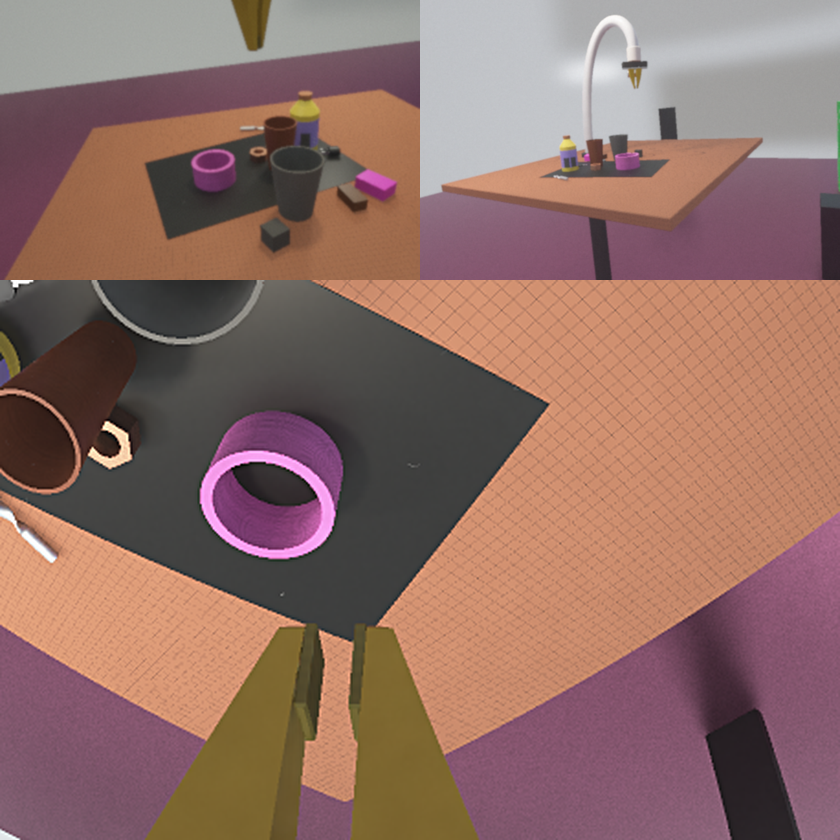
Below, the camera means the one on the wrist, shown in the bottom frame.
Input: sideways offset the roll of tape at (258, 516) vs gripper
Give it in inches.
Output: 4.2 inches to the left to line up with the roll of tape at (258, 516).
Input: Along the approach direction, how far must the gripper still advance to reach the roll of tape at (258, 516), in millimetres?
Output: Roughly 297 millimetres ahead of the tips.
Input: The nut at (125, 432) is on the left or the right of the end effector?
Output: I'd say left.
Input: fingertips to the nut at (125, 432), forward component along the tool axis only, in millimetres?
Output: Approx. 297 millimetres.
